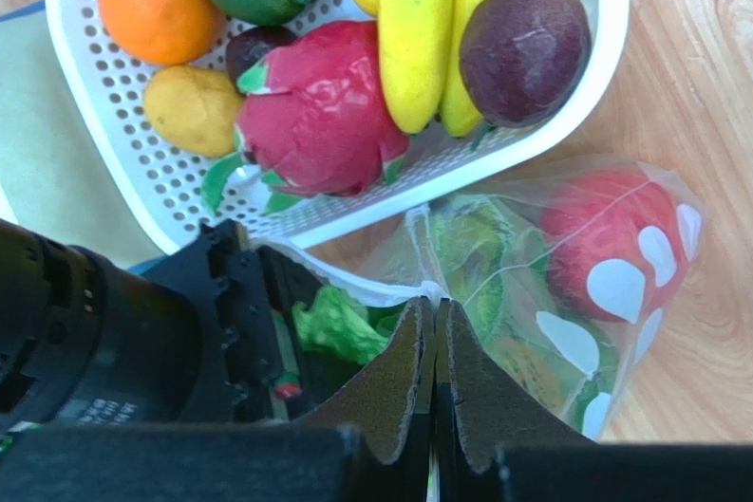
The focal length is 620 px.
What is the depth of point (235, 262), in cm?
22.0
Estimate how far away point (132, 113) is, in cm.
43.4
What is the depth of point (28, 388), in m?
0.155
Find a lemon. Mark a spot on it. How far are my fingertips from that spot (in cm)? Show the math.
Where the fingertips would meet: pixel (438, 321), depth ≈ 14.9 cm
Lemon: pixel (190, 97), depth ≈ 40.2 cm
Ahead = object depth - fingertip depth = 40.2 - 14.9 = 25.3 cm
Right of the fingertips ≈ -16.4 cm
Down from the fingertips ≈ -11.4 cm
Straight-line distance = √(ahead² + right² + down²) = √(25.3² + (-16.4)² + (-11.4)²) = 32.2 cm
